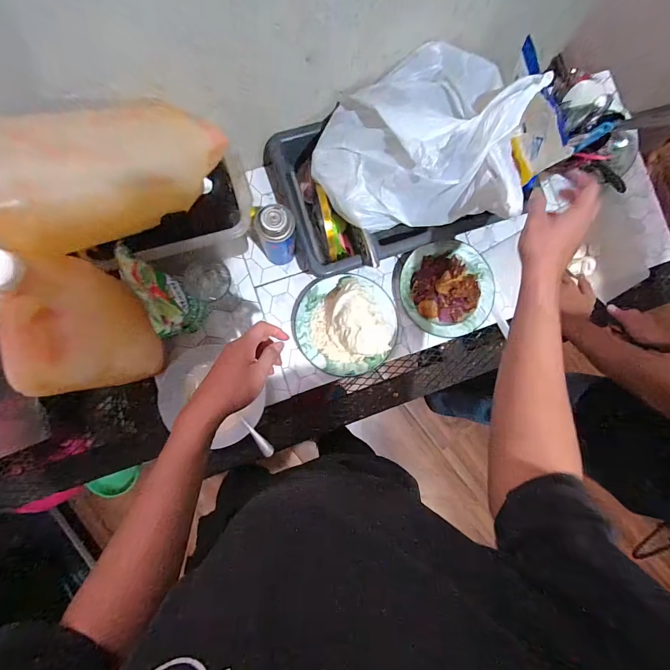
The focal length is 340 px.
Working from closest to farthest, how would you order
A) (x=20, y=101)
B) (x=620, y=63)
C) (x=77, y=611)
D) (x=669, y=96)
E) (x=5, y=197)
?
(x=77, y=611), (x=5, y=197), (x=20, y=101), (x=669, y=96), (x=620, y=63)

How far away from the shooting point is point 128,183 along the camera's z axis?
1.609 feet

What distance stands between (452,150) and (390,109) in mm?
115

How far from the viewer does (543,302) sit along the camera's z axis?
1.377 ft

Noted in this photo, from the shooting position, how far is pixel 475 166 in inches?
19.84

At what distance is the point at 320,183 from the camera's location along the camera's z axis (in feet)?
2.01

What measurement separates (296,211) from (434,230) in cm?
27.3

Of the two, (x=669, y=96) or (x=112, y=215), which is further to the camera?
(x=669, y=96)

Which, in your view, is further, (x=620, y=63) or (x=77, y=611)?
(x=620, y=63)

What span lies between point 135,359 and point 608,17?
223.0cm

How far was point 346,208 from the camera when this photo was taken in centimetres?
61.6

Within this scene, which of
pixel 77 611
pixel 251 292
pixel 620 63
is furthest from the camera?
pixel 620 63

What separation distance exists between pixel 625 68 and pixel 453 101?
1.52 m

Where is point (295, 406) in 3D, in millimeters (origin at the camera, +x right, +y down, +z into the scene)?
(-86, 154, 735)

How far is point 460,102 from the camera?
0.53m

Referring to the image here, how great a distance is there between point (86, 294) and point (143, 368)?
0.628 feet

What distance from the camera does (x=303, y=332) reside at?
714 mm

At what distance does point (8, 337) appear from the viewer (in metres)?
0.37

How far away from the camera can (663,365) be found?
54.5 centimetres

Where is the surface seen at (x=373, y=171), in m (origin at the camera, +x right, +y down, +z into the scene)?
(0.065, -0.277, 0.578)

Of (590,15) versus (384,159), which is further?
(590,15)

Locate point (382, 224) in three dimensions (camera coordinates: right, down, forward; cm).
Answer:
(8.9, -20.9, 64.6)

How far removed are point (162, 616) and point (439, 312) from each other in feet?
2.32
